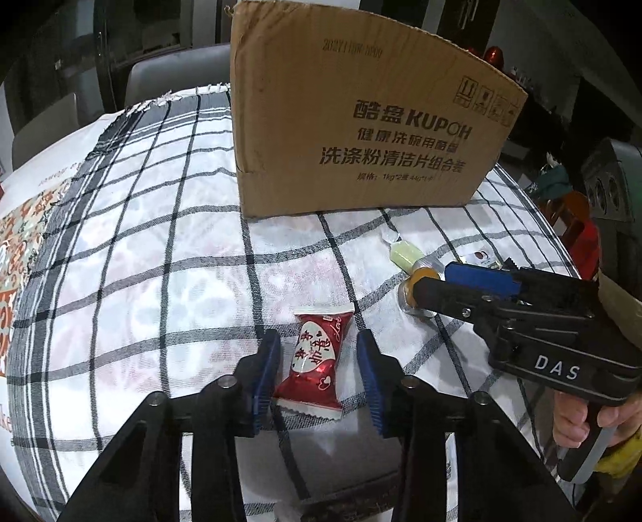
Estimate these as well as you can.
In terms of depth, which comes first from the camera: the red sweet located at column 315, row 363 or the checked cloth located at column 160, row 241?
red sweet

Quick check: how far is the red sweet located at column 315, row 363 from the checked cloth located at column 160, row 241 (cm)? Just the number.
14.4

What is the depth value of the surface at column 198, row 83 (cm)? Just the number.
40.3

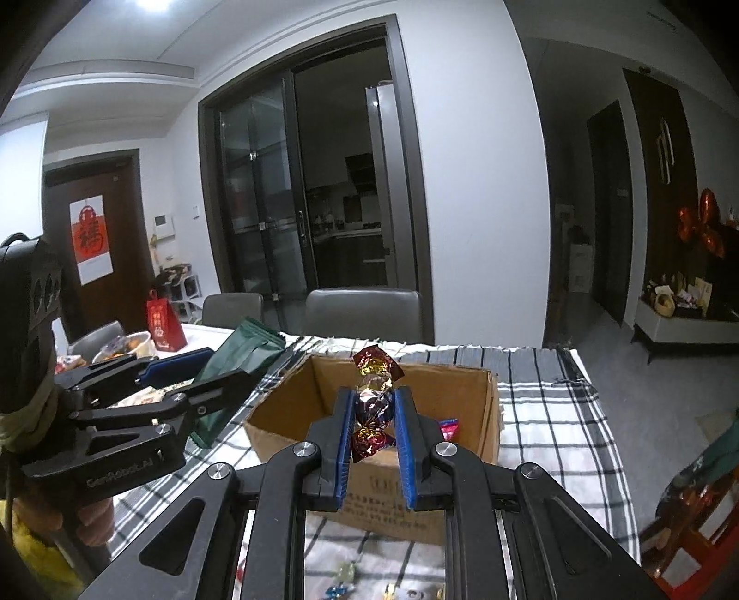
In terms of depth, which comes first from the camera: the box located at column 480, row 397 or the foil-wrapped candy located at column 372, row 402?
foil-wrapped candy

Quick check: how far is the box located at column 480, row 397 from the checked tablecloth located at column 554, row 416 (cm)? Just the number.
20.3

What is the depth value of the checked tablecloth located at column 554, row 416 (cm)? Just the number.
37.9

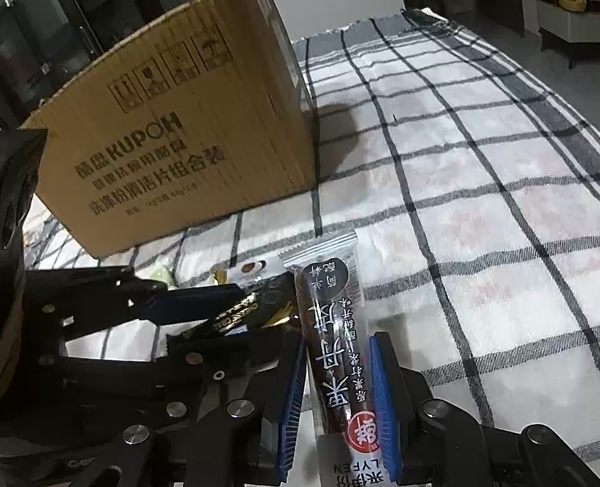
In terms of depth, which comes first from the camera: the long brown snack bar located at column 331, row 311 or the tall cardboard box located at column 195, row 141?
long brown snack bar

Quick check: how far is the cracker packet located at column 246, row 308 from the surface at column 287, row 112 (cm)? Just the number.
12.1

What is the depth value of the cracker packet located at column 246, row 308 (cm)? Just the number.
18.0

